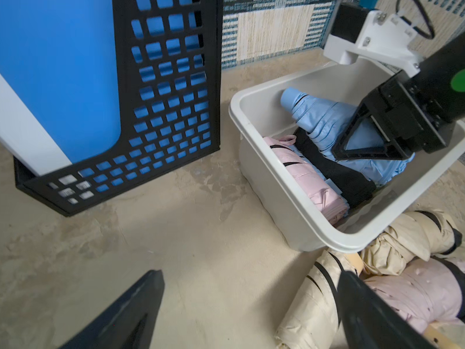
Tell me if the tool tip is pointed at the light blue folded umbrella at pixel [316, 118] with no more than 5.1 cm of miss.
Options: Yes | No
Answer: No
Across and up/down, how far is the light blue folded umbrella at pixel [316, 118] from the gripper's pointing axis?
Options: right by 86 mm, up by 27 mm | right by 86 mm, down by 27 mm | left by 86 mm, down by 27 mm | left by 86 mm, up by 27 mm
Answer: right by 86 mm, up by 27 mm
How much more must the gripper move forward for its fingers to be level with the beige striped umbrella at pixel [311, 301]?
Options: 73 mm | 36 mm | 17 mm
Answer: 73 mm
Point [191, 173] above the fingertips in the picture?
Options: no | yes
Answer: yes
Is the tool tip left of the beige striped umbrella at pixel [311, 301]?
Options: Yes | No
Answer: Yes
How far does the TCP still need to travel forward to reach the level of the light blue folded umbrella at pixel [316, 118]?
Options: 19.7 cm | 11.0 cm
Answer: 19.7 cm
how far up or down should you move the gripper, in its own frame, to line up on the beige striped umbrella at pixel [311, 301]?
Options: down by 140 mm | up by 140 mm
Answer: down by 140 mm
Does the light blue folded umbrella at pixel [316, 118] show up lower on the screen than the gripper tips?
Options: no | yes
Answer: no
